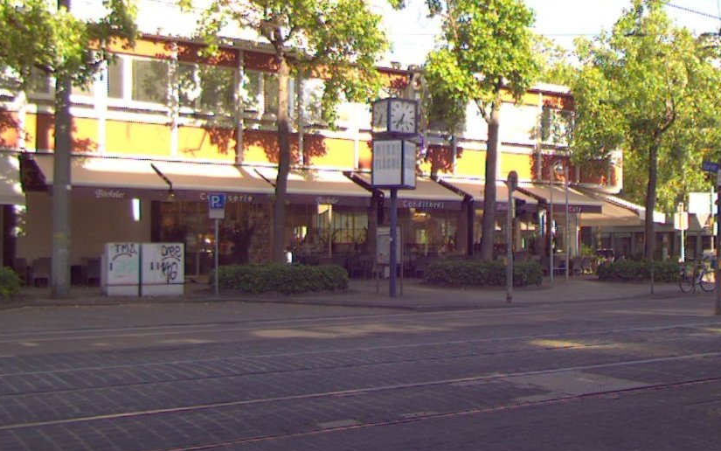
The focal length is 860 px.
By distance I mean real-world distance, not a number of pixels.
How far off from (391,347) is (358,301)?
10950 millimetres

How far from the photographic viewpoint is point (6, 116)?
2656cm

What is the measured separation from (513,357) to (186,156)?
21.1 m

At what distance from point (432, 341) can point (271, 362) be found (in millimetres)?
2649

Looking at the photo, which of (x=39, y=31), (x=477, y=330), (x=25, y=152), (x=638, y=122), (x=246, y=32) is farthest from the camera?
(x=638, y=122)

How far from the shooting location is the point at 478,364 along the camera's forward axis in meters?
9.40

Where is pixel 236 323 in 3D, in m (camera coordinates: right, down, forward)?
(-2.21, 1.72, 16.00)

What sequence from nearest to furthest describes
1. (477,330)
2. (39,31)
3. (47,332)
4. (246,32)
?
(477,330) < (47,332) < (39,31) < (246,32)

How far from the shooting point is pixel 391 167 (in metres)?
24.0

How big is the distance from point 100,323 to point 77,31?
759cm

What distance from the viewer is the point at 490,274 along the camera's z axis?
28424mm

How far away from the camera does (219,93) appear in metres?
35.9

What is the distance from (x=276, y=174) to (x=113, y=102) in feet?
34.4

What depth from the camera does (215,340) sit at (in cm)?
1228

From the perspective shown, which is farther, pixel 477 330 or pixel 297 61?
pixel 297 61

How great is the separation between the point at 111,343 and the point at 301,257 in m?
15.8

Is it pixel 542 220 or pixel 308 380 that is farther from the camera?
pixel 542 220

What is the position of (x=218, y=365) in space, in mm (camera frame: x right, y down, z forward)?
(-1521, 1472, 9633)

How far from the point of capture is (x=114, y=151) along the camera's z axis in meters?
28.2

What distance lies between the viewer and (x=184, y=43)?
29.2 meters

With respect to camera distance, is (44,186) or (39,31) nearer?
(39,31)

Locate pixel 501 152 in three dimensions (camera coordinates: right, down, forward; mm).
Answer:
(5951, -2935, 35739)

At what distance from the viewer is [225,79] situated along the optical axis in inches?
1354
